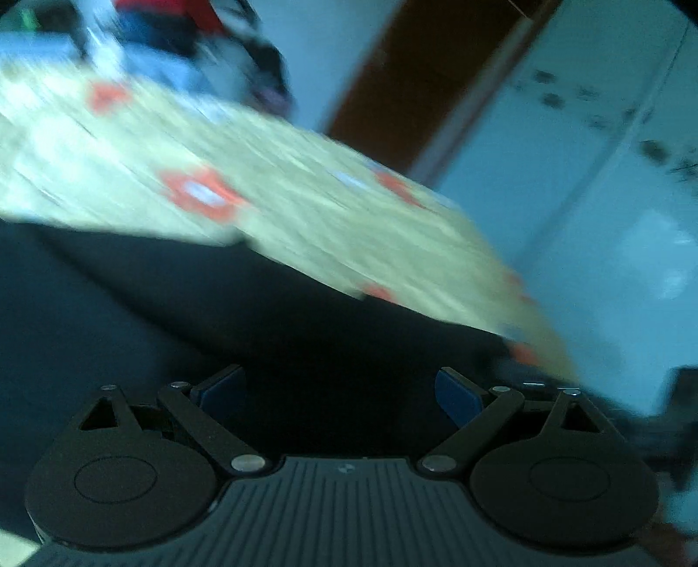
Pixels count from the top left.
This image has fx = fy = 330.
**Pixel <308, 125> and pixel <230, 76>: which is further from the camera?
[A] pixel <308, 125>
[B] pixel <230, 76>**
A

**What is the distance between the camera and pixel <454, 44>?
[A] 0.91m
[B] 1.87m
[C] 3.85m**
B

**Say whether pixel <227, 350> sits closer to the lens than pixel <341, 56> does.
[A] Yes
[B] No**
A

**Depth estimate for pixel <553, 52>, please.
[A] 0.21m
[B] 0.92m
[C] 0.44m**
B

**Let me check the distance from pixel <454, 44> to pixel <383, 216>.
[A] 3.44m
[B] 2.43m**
B

